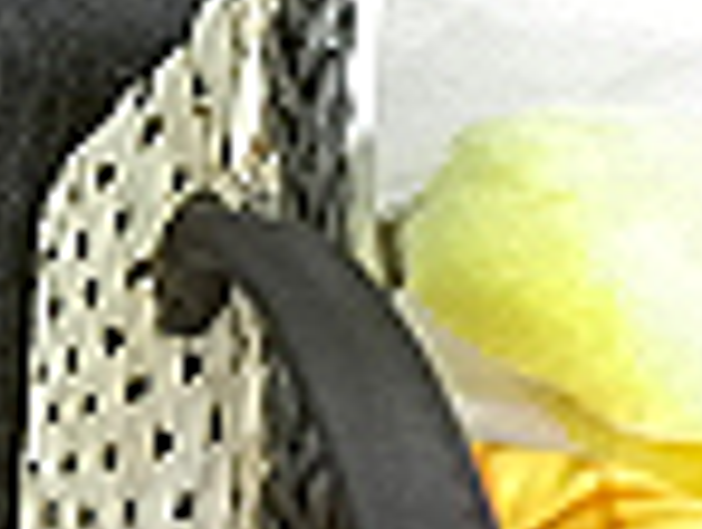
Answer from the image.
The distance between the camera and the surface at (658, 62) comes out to 255 mm.
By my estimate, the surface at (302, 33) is 162 mm from the camera.
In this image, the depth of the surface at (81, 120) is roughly 314 mm.
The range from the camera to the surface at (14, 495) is 262 mm.
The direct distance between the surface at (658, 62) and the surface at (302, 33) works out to 131 mm.
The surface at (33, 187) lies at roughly 296 mm from the camera.
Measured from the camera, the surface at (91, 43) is 325 mm away.
